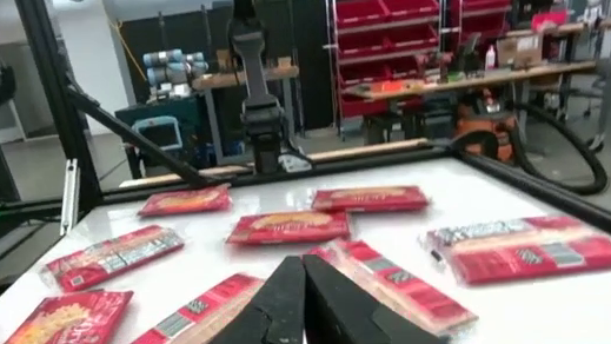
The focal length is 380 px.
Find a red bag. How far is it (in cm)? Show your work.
Position in the image: (296, 226)
Opposite edges: (233, 230), (348, 224)
Size in the image = sqrt((348 - 233)^2 + (230 - 224)^2) = 115 px
True size ≈ 15.9 cm
Distance = focal length * true size / size in the image = 380 * 15.9 / 115 = 52.5 cm
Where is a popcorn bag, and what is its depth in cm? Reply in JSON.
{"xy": [73, 322], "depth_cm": 37.3}
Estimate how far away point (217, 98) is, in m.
2.902
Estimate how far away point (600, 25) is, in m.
2.706
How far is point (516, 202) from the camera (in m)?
0.523
